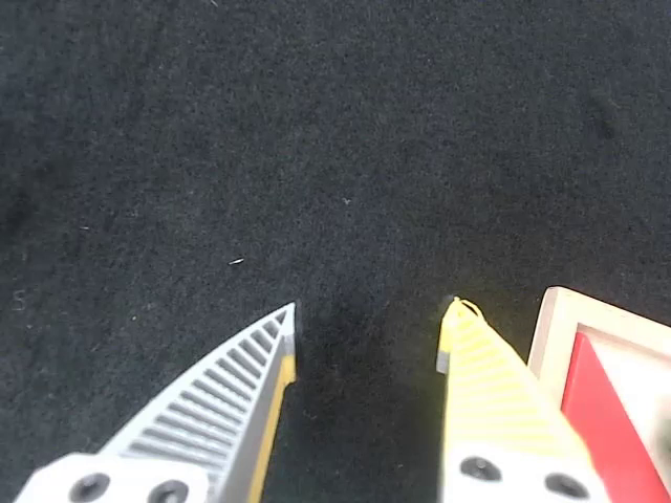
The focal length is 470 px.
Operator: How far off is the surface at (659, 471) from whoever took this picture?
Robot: 16.1 cm.
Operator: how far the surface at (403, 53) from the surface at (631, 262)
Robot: 11.6 cm.
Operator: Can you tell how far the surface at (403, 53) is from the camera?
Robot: 18.0 cm.
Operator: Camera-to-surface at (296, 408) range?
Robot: 14.6 cm.
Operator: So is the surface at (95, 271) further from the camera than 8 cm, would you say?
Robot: Yes.
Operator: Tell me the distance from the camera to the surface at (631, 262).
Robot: 17.7 cm.
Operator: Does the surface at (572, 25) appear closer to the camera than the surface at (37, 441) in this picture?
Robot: No.
